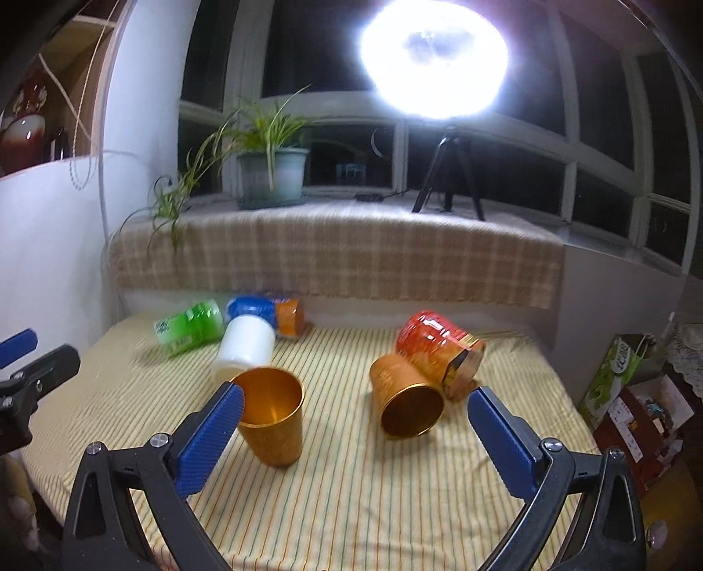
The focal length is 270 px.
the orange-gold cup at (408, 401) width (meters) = 0.067
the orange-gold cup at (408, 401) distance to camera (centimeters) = 29.3
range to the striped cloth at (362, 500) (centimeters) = 19.7
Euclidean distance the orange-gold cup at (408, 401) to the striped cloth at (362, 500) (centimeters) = 12.8
